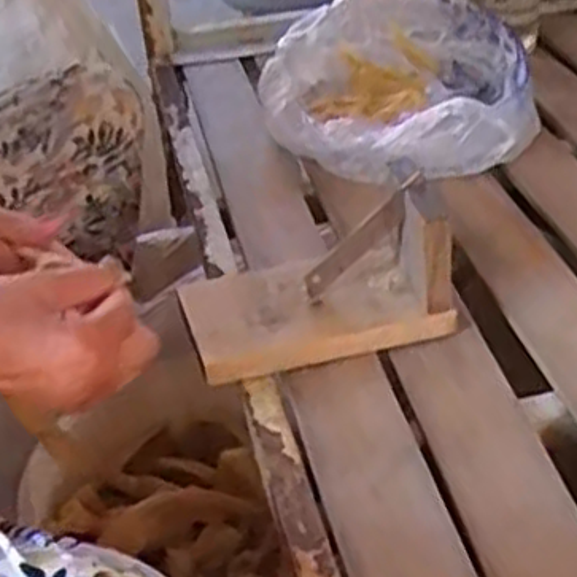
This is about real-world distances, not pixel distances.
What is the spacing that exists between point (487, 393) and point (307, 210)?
27.0 centimetres

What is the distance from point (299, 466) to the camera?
1.689 ft

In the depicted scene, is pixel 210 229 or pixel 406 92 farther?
pixel 406 92

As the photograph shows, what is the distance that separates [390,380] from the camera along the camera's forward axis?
565 mm

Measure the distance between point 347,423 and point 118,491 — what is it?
0.24 metres

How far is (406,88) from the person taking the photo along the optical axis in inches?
33.05

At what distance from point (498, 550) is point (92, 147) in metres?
0.48

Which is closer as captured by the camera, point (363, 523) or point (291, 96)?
point (363, 523)

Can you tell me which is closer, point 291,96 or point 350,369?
point 350,369

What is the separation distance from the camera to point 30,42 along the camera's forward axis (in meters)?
1.02

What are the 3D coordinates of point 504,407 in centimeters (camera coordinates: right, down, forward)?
(12.2, 6.7, 53.4)

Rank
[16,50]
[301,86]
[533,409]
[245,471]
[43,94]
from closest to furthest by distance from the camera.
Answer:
[533,409] < [245,471] < [43,94] < [301,86] < [16,50]

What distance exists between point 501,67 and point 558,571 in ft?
1.76

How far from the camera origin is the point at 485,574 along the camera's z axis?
17.59 inches

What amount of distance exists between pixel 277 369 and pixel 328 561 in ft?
0.46

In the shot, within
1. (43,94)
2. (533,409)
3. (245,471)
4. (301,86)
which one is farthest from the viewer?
(301,86)

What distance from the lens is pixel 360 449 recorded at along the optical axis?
0.52m

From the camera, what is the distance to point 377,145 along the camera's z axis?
2.340 ft

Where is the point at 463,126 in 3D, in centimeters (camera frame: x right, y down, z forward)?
(13.2, -12.2, 71.6)

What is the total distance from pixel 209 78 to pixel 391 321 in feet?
1.50

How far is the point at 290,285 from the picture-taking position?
60.3 centimetres

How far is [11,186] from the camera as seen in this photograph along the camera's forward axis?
0.73m

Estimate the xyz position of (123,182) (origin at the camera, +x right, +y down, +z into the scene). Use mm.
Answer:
(-143, -92, 837)
